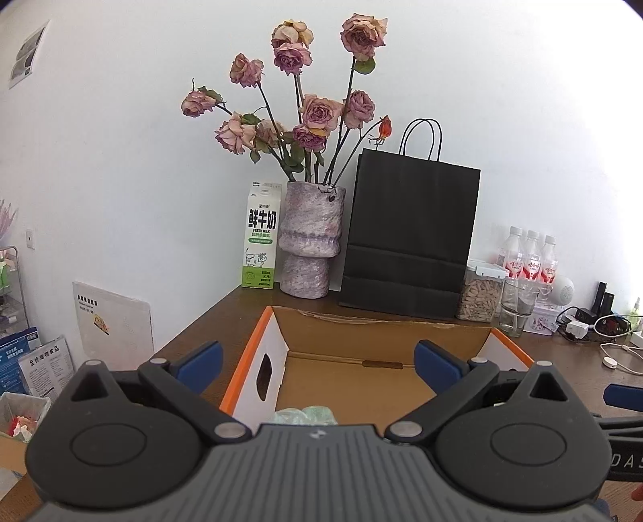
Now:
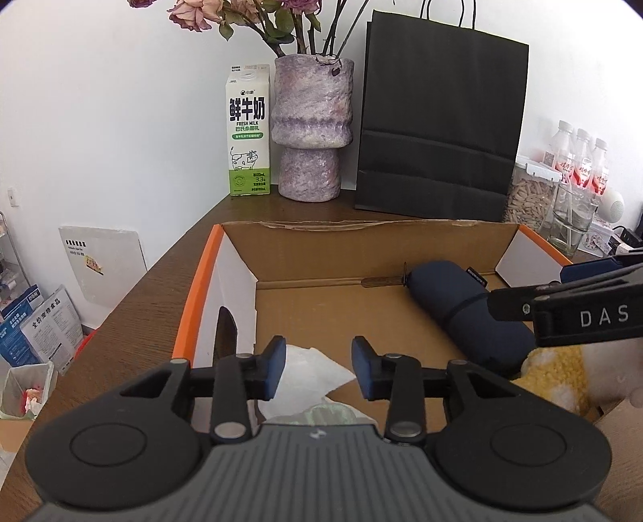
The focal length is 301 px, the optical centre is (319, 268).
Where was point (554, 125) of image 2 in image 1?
[506, 230]
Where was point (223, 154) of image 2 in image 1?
[236, 252]
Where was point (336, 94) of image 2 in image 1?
[330, 215]
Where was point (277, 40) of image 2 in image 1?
[291, 168]
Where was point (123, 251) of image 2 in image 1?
[133, 318]
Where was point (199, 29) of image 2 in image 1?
[237, 152]
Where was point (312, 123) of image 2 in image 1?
[311, 237]
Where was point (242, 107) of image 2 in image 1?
[259, 217]
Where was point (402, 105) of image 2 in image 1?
[379, 226]
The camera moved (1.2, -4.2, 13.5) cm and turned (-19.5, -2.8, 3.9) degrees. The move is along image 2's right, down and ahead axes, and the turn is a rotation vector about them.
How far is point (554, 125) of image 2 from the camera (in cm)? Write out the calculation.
Same point in image 1: (506, 230)
Lens distortion: too large to triangulate
Depth by eye ≈ 41.5 cm
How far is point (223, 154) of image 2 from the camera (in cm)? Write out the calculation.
Same point in image 1: (236, 252)
Lens distortion: too large to triangulate
Depth by eye ≈ 57.1 cm
